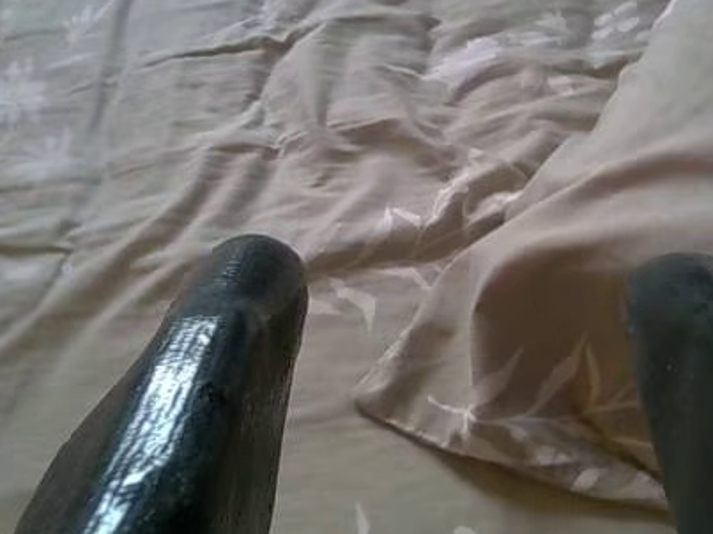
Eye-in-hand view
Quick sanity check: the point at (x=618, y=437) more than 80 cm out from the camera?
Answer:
No
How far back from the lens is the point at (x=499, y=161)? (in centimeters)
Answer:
52.0 cm
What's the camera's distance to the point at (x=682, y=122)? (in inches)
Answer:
15.0 in
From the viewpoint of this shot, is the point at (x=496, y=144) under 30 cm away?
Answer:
No
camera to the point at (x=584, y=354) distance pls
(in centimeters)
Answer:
37.5 cm
